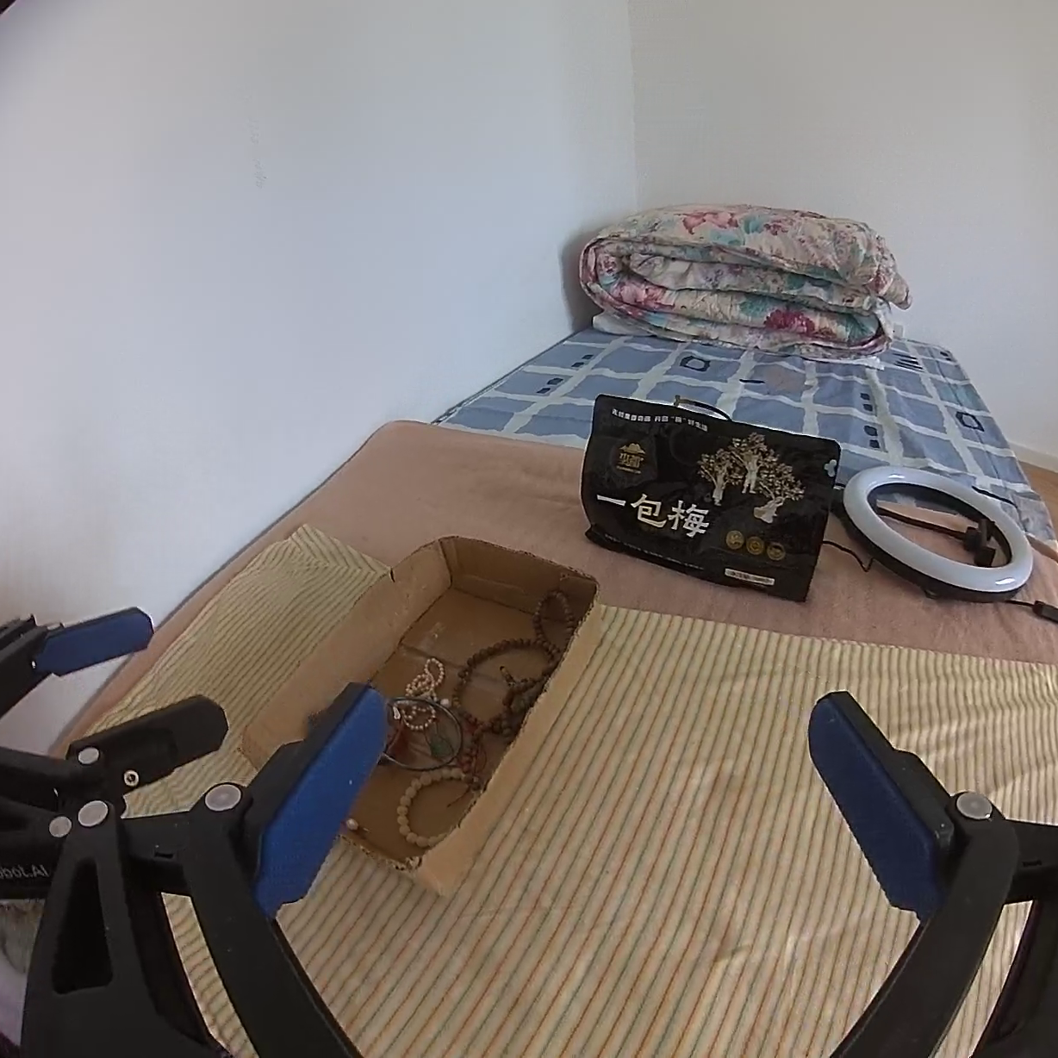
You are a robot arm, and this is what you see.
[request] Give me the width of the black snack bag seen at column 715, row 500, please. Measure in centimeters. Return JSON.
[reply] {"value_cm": 14.6}
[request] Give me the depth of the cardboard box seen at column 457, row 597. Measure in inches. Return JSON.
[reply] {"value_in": 18.7}
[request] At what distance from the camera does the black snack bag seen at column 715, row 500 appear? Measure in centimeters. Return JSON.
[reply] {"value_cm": 46.9}
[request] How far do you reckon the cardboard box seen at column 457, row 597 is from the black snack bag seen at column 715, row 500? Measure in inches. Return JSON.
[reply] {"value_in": 9.9}
